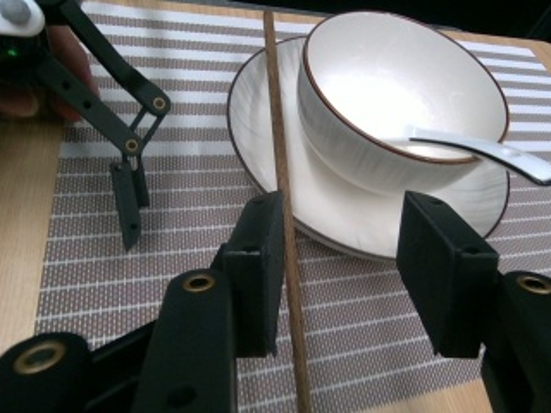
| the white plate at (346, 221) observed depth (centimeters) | 21.3 |
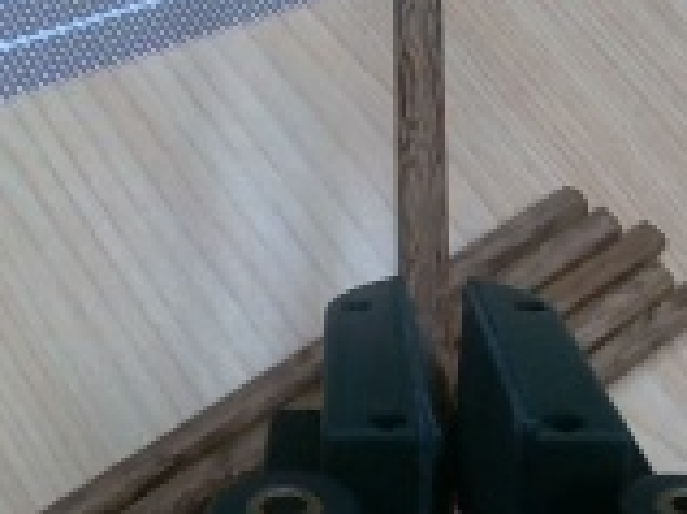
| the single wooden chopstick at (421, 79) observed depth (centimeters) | 11.9 |
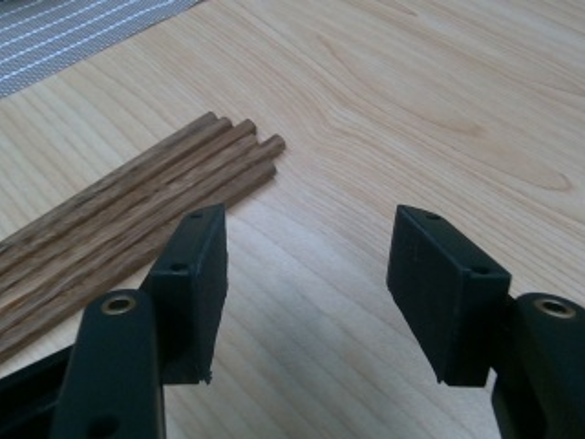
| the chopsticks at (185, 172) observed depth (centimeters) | 15.5 |
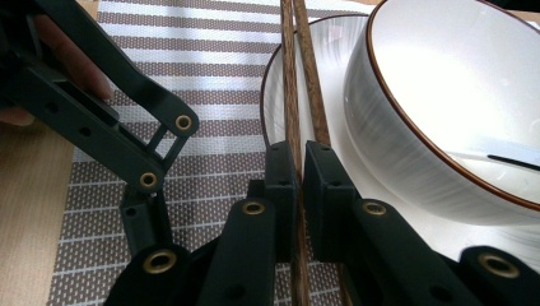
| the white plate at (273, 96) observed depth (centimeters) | 13.8 |
